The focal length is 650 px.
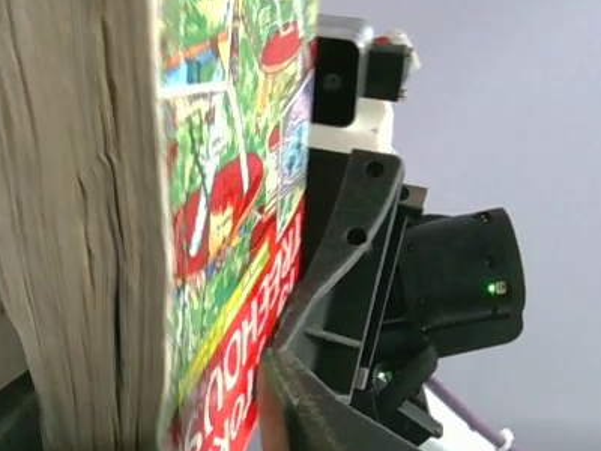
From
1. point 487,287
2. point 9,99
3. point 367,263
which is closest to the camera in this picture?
point 9,99

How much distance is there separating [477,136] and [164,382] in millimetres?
616

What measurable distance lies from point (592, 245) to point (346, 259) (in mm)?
540

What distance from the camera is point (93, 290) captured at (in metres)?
0.100

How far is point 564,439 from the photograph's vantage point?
76.3 centimetres

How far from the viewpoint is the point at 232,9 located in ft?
0.425

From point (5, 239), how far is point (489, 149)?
63.7cm

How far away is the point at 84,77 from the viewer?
3.53 inches

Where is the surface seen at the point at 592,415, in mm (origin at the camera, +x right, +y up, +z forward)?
(317, -211, 754)

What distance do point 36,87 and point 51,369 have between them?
0.153ft

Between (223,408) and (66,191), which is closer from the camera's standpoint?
(66,191)

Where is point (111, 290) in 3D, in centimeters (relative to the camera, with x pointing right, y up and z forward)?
(-3.0, -1.0, 10.1)

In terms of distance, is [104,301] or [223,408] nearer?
[104,301]

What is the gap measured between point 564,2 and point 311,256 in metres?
0.506

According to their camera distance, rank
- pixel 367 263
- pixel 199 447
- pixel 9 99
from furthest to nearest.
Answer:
pixel 367 263 > pixel 199 447 > pixel 9 99

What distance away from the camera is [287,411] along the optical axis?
0.338 feet

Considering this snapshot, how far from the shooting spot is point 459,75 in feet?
2.192

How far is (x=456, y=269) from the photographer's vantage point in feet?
1.111

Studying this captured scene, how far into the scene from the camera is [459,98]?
67.4 cm

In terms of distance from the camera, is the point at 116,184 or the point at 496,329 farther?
the point at 496,329

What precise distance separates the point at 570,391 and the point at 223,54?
2.385ft

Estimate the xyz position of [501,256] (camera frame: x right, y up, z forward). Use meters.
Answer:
(0.096, -0.016, 0.338)

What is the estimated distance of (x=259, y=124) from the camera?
0.155 meters
